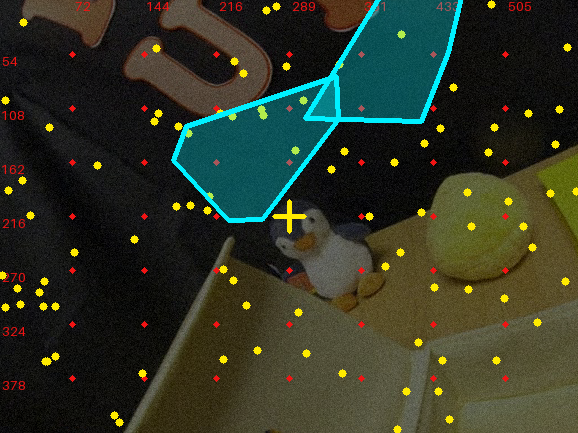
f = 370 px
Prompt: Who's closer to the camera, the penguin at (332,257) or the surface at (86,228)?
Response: the penguin at (332,257)

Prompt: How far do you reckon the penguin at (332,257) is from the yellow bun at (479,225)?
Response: 26.7 cm

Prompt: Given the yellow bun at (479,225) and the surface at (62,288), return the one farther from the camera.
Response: the surface at (62,288)

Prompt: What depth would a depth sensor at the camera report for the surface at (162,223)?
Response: 98.1 cm

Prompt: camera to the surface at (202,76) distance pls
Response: 77.1 cm

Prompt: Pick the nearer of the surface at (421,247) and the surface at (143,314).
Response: the surface at (421,247)

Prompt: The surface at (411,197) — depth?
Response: 84.4 cm

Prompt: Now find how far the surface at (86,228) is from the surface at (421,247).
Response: 76.8 cm

